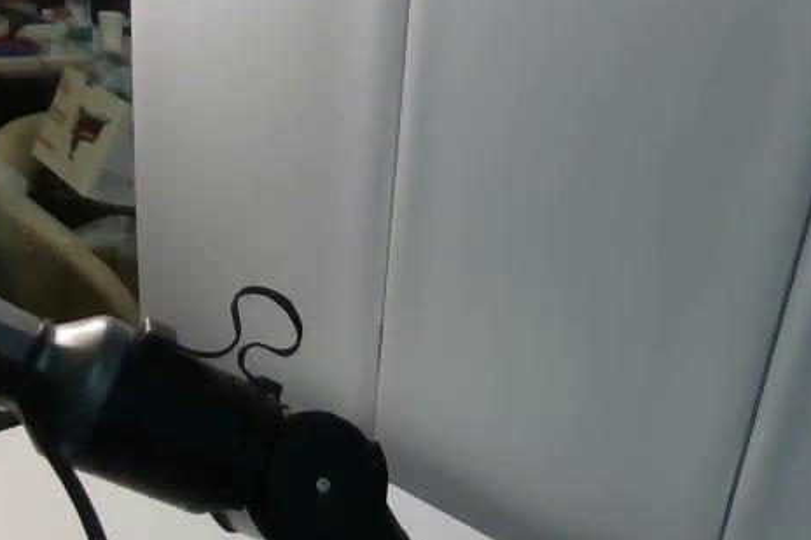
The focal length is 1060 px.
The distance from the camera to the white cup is 2720 mm.
